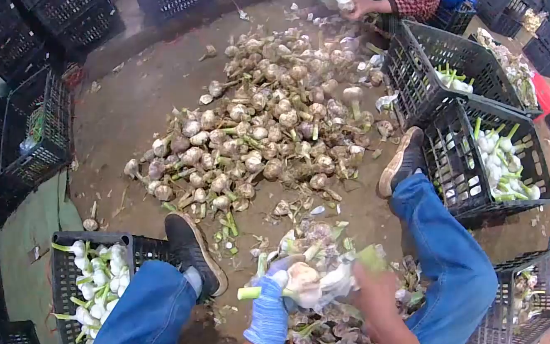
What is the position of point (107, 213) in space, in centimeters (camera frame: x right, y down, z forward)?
(-57.8, 12.4, 73.3)

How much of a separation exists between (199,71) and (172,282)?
792 millimetres

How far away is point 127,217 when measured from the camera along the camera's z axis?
2.398 ft

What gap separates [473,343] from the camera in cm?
50.4

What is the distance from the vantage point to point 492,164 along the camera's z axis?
1.843 ft

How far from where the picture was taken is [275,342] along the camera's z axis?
29.4 centimetres

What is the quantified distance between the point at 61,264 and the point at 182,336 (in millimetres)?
421

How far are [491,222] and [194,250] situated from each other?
104.3cm

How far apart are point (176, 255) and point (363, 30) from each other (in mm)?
1160

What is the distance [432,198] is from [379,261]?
31.8 centimetres

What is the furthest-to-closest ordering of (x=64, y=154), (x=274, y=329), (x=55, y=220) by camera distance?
(x=64, y=154)
(x=55, y=220)
(x=274, y=329)

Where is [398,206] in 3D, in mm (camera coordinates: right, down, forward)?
(347, 86, 650)

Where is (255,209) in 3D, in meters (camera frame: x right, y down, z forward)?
(-0.056, 0.106, 0.718)

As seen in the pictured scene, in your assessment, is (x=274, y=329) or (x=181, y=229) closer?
(x=274, y=329)

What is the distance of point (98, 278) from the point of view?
1.763ft

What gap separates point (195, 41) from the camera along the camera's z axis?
99.9 cm

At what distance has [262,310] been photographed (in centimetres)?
29.7

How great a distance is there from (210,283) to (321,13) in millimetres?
1362

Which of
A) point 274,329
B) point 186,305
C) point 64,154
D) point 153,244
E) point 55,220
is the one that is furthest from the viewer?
point 64,154

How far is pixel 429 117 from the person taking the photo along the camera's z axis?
688 millimetres

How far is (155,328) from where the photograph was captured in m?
0.352

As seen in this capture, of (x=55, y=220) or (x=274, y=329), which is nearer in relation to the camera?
(x=274, y=329)

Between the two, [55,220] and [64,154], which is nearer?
[55,220]
